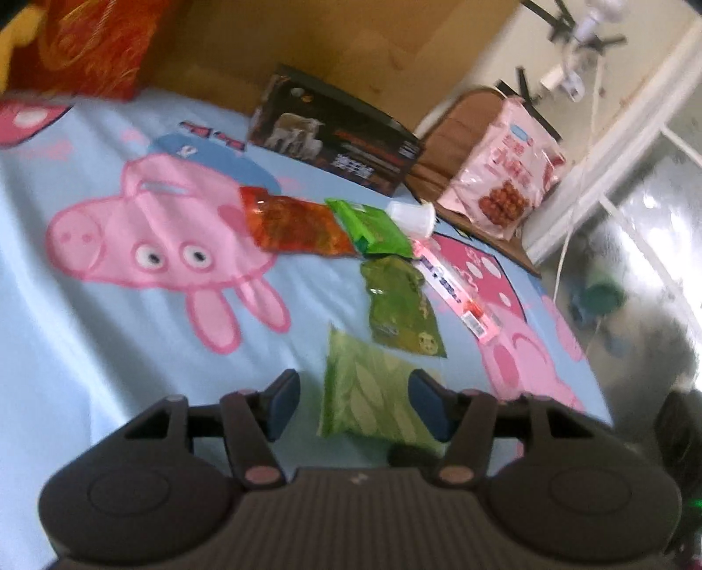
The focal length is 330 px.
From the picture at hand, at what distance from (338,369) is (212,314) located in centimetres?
7.2

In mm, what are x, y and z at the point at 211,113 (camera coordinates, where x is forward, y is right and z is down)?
(302, -169, -215)

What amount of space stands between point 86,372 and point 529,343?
403mm

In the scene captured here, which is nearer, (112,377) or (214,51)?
(112,377)

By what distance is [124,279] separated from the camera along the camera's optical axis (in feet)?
0.438

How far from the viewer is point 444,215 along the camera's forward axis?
1.513ft

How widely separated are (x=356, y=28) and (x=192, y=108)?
236mm

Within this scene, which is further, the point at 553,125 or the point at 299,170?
the point at 553,125

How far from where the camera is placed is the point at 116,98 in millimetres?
225

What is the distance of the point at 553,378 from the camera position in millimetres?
336

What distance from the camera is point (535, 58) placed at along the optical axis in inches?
15.17

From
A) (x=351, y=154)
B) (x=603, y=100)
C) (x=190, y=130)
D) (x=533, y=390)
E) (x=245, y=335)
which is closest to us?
(x=245, y=335)

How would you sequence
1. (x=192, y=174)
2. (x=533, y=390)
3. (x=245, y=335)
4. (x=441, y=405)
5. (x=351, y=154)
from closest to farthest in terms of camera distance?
1. (x=441, y=405)
2. (x=245, y=335)
3. (x=192, y=174)
4. (x=533, y=390)
5. (x=351, y=154)

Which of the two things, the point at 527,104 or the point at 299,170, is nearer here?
the point at 299,170

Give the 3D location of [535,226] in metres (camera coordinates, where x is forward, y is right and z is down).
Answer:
(0.703, 0.434, -0.184)

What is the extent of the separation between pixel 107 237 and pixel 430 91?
1.551ft

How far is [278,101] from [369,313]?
0.757 feet

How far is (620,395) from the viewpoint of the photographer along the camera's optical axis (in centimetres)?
52.7

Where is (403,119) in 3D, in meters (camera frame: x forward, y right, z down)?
(0.461, 0.071, -0.290)

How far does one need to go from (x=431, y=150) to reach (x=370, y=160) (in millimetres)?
207

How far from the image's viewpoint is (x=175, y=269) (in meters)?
0.156

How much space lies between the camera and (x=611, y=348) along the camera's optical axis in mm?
553

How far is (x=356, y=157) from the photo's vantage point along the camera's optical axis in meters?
0.349
